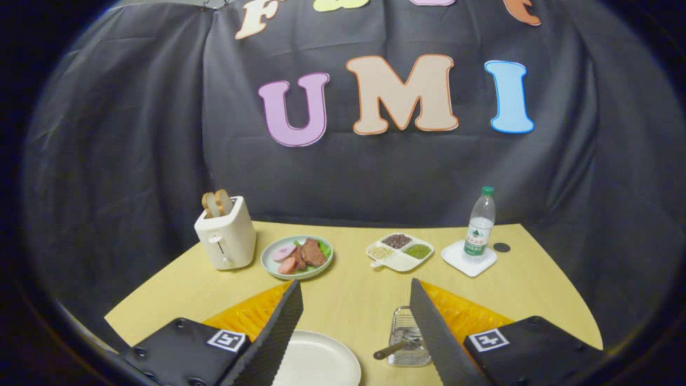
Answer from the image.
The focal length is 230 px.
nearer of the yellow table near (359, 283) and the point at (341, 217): yellow table near (359, 283)
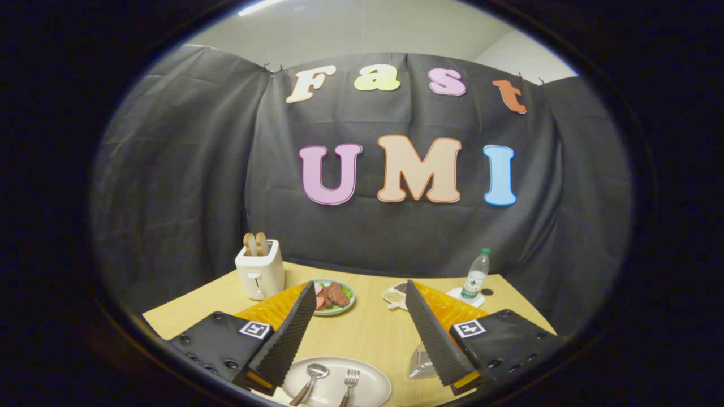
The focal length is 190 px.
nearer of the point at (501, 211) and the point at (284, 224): point at (501, 211)
